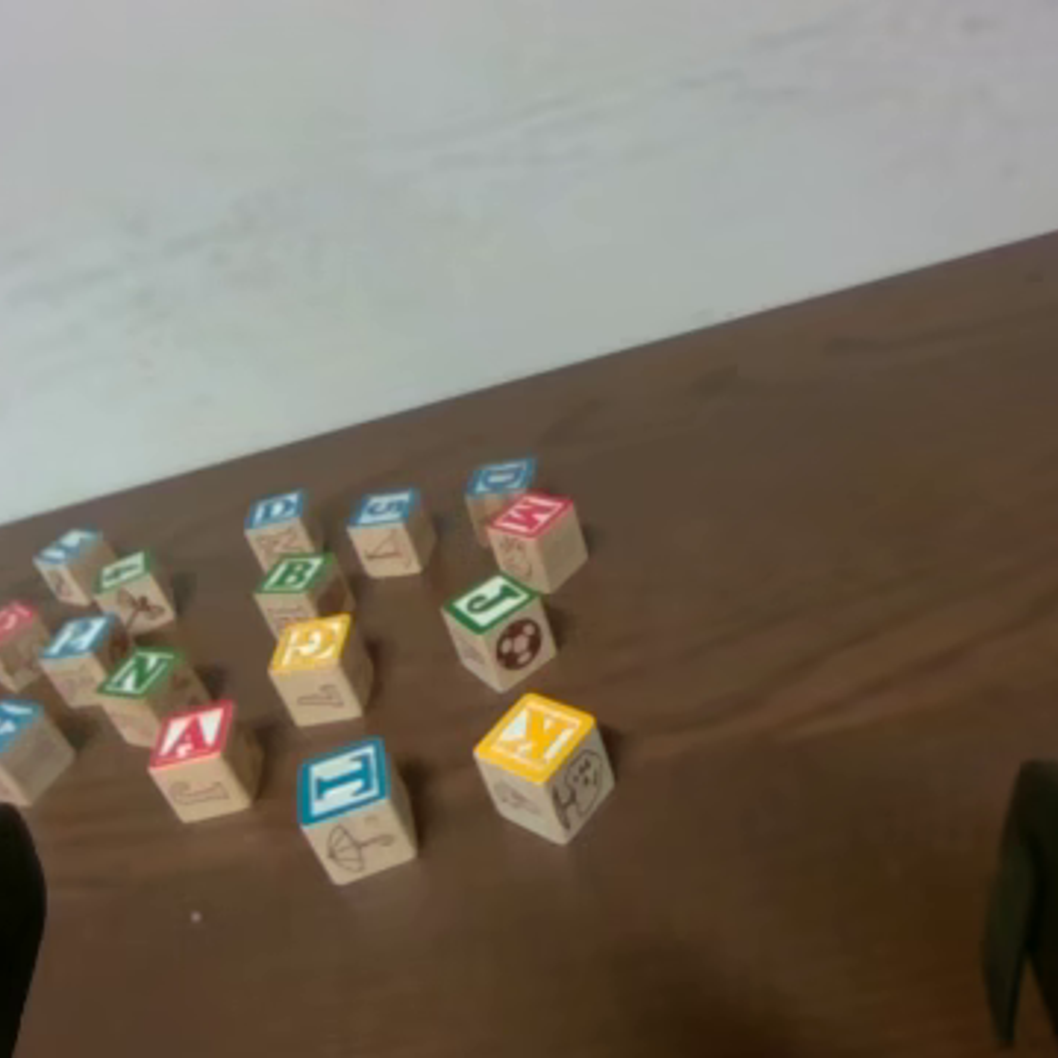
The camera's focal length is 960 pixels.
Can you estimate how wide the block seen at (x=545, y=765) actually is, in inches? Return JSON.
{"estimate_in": 1.6}
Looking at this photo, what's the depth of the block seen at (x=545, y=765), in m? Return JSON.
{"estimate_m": 0.292}
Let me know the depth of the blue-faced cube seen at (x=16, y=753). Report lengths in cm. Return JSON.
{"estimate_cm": 38.6}
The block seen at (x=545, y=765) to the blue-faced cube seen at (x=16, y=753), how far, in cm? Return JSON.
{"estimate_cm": 23.1}
